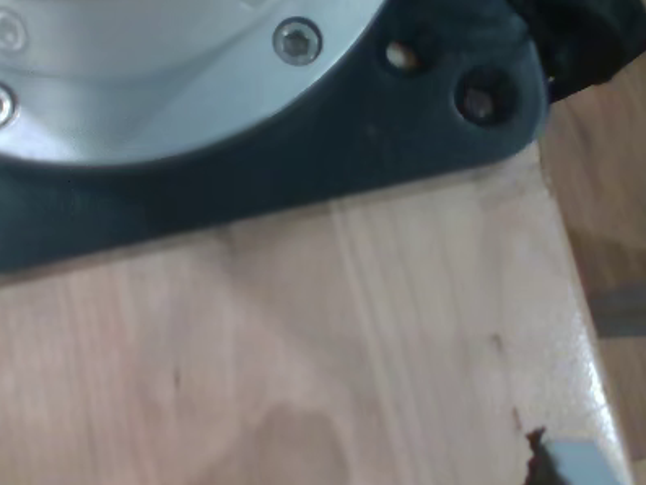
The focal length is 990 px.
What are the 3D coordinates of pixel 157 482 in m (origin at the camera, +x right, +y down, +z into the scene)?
(-0.030, 0.044, 0.182)

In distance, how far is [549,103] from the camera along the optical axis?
20.1cm

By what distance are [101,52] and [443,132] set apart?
0.089 m

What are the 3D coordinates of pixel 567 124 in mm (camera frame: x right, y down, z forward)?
(251, -122, 1042)

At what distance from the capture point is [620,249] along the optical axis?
41.03 inches

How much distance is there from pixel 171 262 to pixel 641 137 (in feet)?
3.107

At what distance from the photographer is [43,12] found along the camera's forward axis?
0.106 m

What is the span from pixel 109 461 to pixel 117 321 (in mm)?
25

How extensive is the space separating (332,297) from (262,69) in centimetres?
5.4

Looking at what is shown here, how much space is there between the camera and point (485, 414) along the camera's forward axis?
0.632 ft

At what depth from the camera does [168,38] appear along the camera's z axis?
0.389 ft

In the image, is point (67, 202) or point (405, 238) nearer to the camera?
point (67, 202)

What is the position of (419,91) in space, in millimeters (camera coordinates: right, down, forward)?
(19, -29, 193)

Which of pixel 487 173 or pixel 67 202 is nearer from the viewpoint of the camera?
pixel 67 202

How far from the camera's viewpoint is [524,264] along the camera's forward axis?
0.645 feet

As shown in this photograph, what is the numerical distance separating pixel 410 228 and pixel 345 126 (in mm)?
29

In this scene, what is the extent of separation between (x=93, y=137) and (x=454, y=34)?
0.076m

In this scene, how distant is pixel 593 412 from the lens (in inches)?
7.71

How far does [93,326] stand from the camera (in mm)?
182

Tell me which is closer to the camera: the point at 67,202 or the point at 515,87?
the point at 67,202

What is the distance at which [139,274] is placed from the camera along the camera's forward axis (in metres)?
0.185
